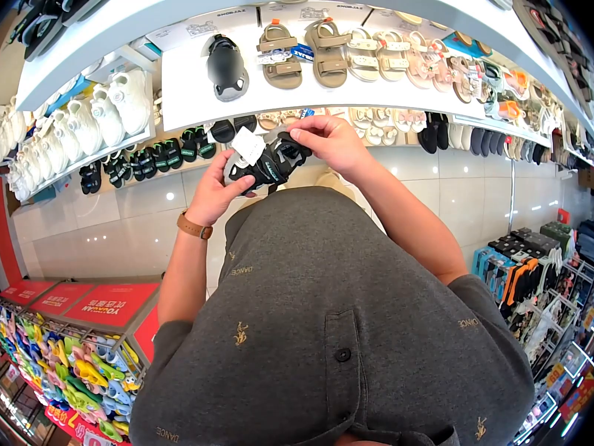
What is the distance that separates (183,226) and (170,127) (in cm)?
28.4

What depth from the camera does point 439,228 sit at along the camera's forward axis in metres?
0.308

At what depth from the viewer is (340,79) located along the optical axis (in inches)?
17.47

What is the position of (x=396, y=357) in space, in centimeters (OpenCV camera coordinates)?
(7.9, 10.4, 14.2)

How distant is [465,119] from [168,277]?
114.2cm

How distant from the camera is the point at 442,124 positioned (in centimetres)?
98.8

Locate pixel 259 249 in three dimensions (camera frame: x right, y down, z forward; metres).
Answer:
(-0.047, 0.033, 0.282)

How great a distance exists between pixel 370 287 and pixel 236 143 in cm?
32.1

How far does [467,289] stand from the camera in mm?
234

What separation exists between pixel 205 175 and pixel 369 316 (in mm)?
336

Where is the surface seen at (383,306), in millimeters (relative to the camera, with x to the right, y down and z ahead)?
(80, 75, 187)

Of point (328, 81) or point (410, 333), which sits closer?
point (410, 333)

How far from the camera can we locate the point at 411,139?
107.7 centimetres

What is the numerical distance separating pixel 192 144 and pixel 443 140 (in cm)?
135.4

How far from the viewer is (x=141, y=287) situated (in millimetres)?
1297

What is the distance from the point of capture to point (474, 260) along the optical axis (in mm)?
1791

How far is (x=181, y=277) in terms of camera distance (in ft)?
1.144

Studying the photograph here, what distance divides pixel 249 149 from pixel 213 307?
251mm

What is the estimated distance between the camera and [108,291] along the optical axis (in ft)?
3.889
